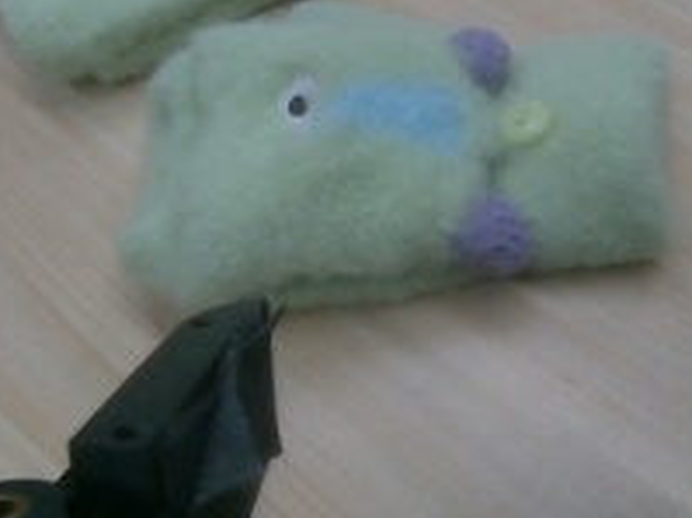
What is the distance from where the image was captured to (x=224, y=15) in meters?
0.208

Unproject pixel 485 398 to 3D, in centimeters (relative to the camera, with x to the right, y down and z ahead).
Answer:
(2.7, 2.6, 14.0)

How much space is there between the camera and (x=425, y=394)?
0.143 metres

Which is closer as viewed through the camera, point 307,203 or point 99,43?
point 307,203

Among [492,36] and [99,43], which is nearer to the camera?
[492,36]

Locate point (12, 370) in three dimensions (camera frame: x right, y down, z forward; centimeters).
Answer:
(-6.9, 2.3, 16.6)

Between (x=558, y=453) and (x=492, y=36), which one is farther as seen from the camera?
(x=492, y=36)

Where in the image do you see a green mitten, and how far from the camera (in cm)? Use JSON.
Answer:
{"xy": [394, 165], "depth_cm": 14.8}

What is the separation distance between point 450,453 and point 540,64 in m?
0.088

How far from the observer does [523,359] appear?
0.469 ft

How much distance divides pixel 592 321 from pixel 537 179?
31 millimetres

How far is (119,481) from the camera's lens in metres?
0.066

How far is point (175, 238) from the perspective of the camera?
16.0 cm

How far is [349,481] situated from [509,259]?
5.2 cm

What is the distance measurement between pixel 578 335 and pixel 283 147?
0.069 m

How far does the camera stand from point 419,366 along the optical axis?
0.147 meters

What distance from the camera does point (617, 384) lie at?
0.136 metres

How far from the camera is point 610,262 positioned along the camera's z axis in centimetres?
14.8
